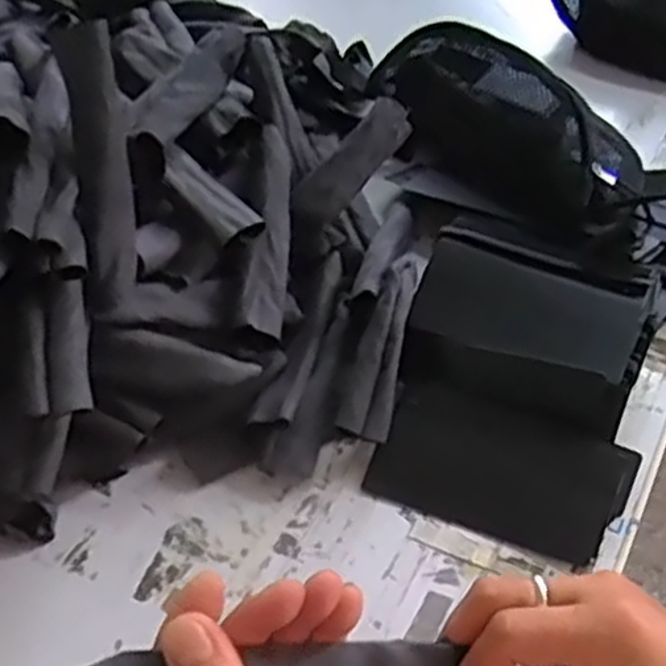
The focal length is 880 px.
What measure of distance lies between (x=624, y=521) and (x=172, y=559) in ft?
0.919

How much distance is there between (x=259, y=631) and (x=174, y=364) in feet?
0.860

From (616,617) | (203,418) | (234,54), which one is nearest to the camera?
(616,617)

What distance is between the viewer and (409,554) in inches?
20.66

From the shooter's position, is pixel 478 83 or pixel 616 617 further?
pixel 478 83

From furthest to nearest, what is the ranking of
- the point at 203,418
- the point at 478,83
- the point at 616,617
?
the point at 478,83 → the point at 203,418 → the point at 616,617

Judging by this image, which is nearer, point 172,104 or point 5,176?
point 5,176

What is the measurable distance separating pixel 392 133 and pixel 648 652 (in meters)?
0.428

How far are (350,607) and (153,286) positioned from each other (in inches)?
11.55

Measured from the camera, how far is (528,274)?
60.2 cm

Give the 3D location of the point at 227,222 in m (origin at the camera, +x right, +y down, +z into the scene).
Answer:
(-0.063, -0.068, 0.570)

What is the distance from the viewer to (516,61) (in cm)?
70.2

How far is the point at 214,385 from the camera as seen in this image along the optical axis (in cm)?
55.8

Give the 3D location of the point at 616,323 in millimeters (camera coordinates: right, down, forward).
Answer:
(192, -6, 574)

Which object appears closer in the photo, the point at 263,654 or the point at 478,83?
the point at 263,654

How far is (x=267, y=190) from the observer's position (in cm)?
60.6

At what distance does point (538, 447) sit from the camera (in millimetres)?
549

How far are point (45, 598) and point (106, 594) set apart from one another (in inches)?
1.35

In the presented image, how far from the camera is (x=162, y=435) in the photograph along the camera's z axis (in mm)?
567

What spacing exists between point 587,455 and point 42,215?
1.130ft

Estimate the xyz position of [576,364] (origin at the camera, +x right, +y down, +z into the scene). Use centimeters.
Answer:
(15.6, 2.0, 54.5)

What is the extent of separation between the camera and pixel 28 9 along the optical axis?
76.2 centimetres

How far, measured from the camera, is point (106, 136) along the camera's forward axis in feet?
1.684
